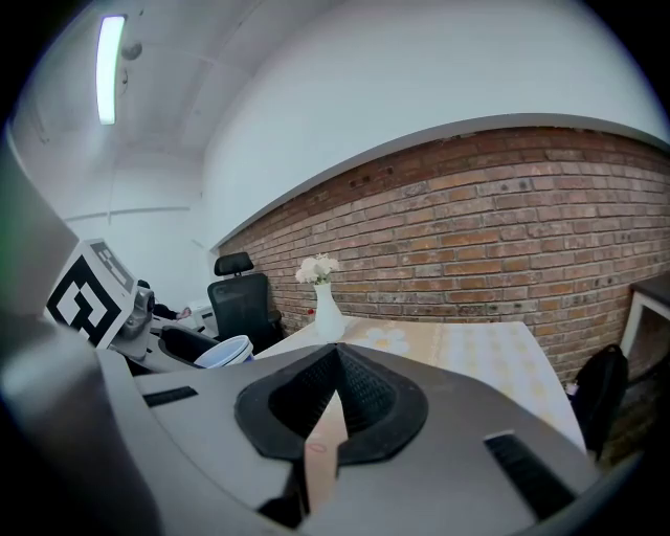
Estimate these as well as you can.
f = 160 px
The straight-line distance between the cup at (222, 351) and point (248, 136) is one hundred fifty-nine centimetres.
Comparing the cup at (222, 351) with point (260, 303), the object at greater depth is point (260, 303).
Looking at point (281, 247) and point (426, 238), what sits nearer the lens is point (426, 238).
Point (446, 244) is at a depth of fifty-six centimetres.
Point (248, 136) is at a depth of one hundred one centimetres.
